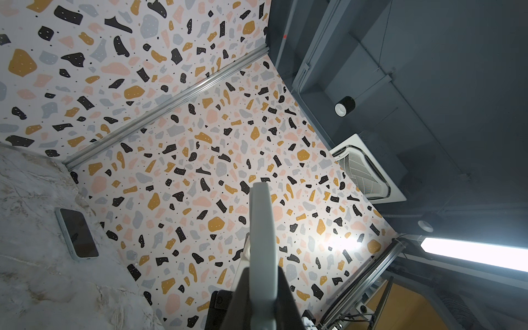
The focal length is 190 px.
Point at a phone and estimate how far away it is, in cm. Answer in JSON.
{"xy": [72, 221], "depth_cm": 51.1}
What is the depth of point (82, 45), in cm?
44.7
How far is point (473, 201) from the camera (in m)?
2.110
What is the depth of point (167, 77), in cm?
68.1
